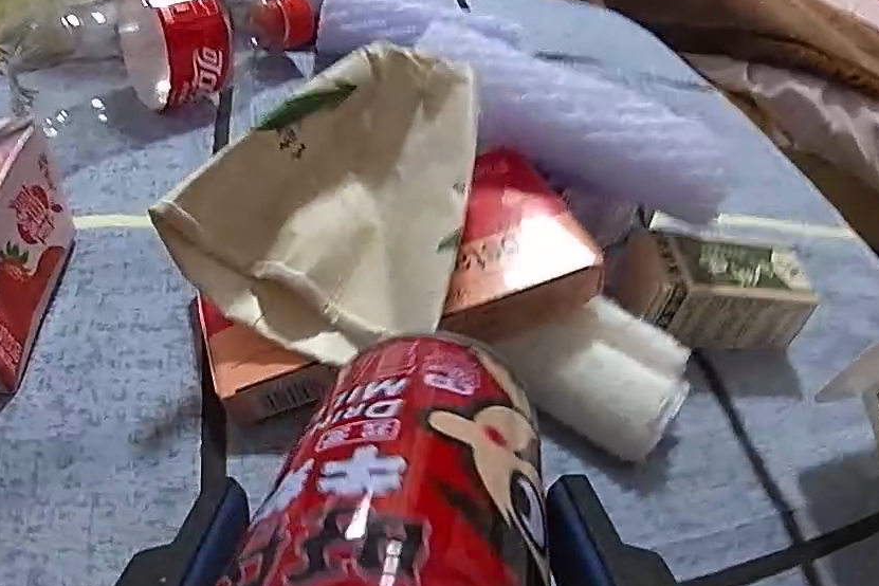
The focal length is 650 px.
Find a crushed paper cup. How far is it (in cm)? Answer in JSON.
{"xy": [341, 207], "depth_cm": 16.8}
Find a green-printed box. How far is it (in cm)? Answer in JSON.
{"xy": [732, 281], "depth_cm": 19.5}
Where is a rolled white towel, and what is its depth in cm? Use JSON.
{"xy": [605, 378], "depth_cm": 17.2}
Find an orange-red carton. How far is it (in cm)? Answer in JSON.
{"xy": [510, 250], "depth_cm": 17.8}
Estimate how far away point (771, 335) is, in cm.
20.7
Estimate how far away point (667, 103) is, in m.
0.353
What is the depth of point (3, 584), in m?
0.126
